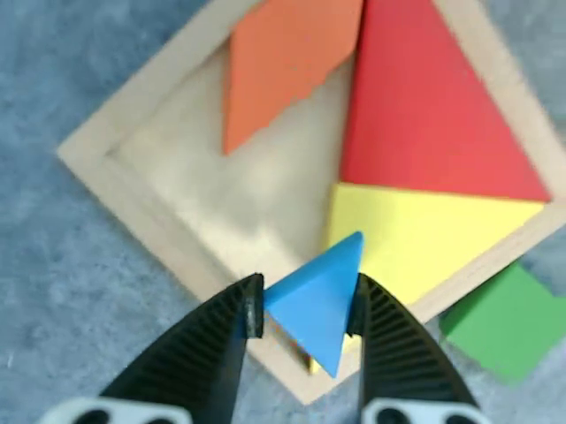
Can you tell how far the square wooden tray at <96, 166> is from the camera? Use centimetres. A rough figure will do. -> 12
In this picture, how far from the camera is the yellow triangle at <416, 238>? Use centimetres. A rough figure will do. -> 13
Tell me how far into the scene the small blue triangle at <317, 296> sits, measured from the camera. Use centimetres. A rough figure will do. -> 11
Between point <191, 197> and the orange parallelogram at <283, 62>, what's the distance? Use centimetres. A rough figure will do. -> 5
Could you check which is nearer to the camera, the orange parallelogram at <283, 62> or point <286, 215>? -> orange parallelogram at <283, 62>
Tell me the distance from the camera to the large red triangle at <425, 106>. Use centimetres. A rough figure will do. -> 12
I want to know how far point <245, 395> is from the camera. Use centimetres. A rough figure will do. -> 16
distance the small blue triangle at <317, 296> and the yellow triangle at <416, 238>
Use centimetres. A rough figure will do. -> 4
